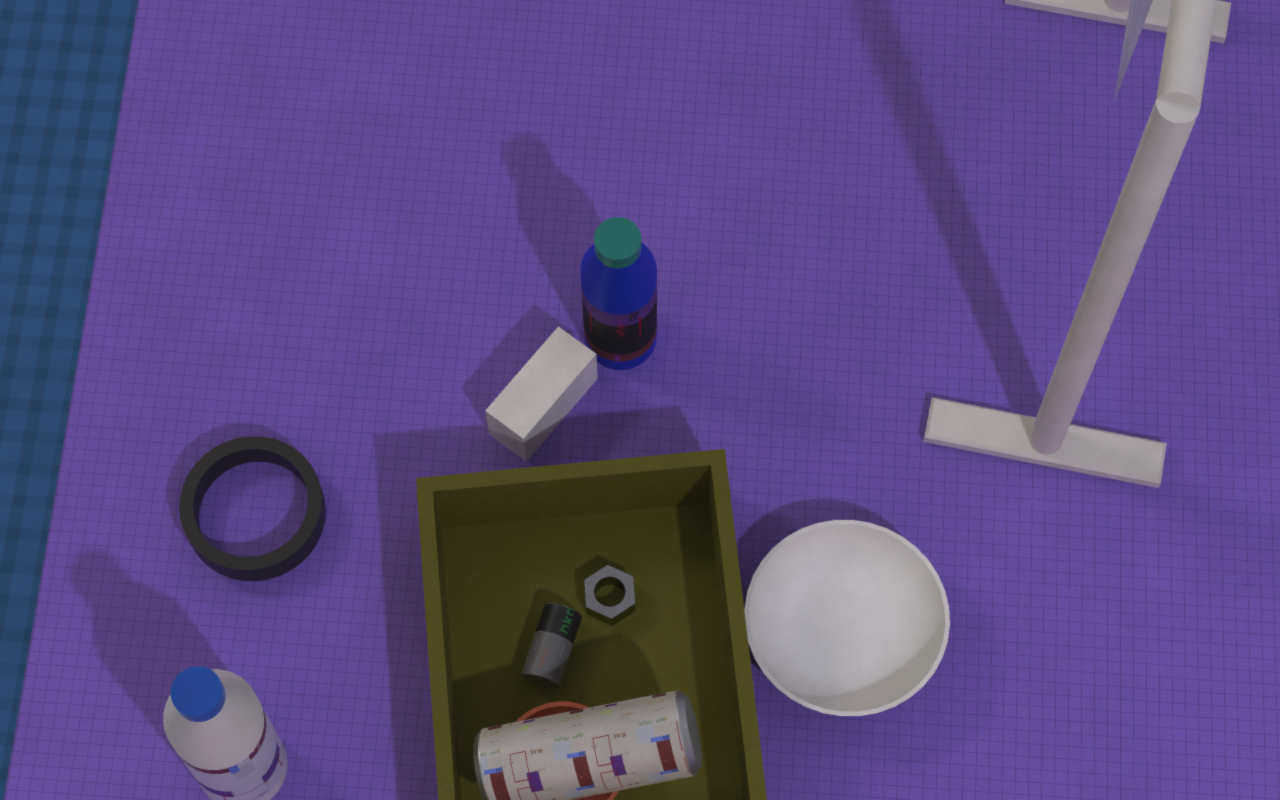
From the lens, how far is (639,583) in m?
1.67

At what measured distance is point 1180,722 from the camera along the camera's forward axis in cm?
163.7

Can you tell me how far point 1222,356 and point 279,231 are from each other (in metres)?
0.66

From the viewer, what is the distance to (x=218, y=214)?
1.78 meters

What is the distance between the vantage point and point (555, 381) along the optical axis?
168.4cm

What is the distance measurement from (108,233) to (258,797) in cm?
42.8

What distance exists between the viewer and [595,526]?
5.535 feet

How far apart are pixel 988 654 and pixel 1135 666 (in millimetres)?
96

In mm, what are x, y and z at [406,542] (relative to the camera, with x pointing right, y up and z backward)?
(-156, -95, -1687)

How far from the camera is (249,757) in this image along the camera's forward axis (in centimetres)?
152.7

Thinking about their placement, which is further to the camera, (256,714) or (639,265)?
(639,265)

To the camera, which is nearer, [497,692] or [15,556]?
[497,692]

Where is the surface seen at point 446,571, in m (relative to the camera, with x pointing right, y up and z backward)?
(-0.128, -0.114, -1.676)

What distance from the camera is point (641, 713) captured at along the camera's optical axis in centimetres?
153.6

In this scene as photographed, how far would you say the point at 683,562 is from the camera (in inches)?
66.03

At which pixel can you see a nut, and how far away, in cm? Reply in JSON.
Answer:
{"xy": [602, 580], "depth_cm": 165.9}

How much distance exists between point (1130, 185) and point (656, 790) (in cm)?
52.1

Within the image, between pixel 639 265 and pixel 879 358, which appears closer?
pixel 639 265

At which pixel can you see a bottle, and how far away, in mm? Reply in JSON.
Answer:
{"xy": [619, 296], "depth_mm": 1627}
